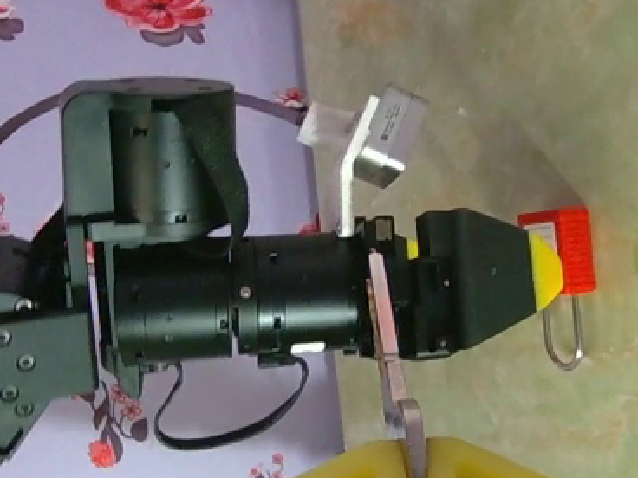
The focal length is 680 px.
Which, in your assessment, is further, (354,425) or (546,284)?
(354,425)

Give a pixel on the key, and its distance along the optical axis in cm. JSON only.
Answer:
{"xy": [394, 383], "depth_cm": 9.7}

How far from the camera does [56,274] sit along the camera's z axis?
298 millimetres

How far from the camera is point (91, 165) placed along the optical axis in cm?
26.5

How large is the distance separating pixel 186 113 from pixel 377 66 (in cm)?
34.8

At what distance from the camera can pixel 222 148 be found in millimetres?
275

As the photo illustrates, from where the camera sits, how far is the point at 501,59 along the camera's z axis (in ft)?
1.338

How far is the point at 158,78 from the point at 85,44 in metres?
0.535

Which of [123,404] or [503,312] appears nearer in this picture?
[503,312]

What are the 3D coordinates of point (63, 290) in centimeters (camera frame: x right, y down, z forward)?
(-10.3, 2.0, 29.2)

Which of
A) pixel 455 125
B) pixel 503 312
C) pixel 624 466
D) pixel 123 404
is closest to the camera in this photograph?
pixel 503 312

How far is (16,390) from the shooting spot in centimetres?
27.1

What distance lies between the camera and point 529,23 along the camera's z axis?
0.379 m

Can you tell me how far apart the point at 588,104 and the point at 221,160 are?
0.194m

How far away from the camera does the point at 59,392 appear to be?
10.83 inches

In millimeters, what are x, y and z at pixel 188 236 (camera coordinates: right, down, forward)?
(-51, -1, 275)

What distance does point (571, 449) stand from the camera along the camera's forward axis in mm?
372

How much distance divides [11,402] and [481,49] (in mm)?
328
